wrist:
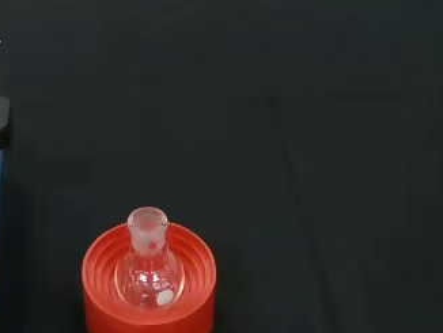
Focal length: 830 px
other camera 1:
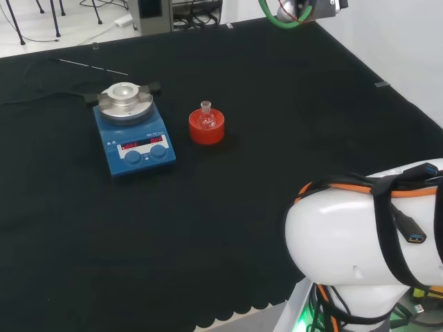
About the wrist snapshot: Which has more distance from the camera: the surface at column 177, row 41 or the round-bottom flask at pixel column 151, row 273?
The surface at column 177, row 41.
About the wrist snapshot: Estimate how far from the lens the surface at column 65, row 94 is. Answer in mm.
Approx. 790 mm.
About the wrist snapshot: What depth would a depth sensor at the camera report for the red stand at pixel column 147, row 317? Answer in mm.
Approx. 555 mm.
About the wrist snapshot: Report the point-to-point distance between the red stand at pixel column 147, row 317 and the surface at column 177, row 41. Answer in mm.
Approx. 389 mm.
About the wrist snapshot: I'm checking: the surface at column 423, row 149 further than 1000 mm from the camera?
No.
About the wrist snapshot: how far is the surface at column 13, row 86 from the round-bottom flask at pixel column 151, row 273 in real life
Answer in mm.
Approx. 316 mm.
